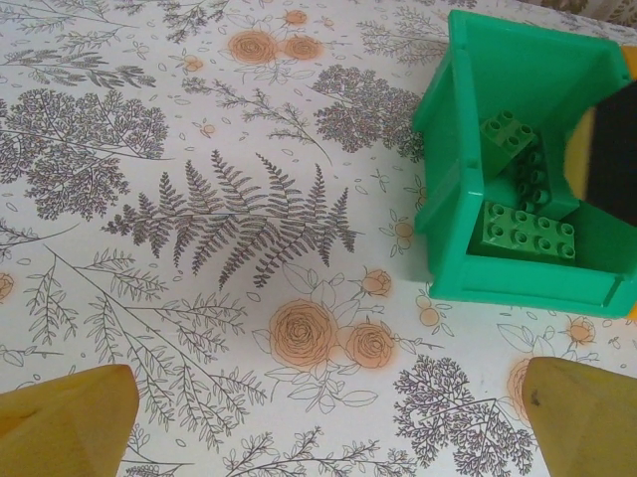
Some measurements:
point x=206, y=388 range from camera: 208 mm
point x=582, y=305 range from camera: 224 mm
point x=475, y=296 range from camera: 219 mm
